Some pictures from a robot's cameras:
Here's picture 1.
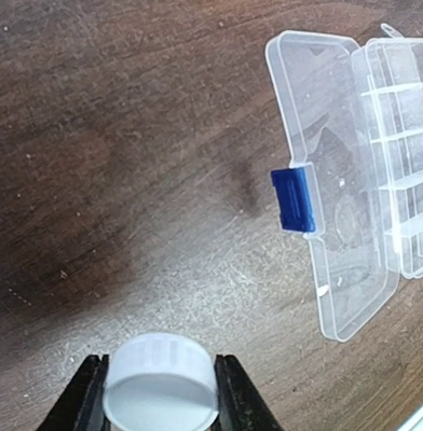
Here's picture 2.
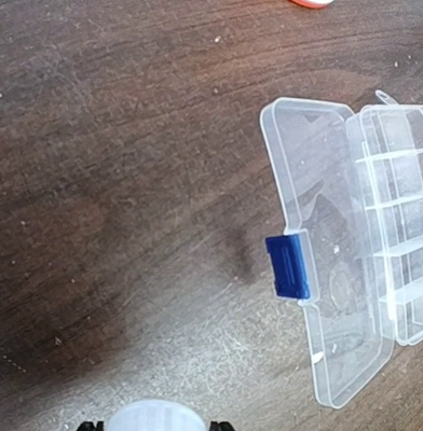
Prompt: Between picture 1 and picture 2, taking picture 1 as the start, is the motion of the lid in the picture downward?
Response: yes

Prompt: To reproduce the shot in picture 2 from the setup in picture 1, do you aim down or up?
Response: up

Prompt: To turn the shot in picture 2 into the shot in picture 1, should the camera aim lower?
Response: yes

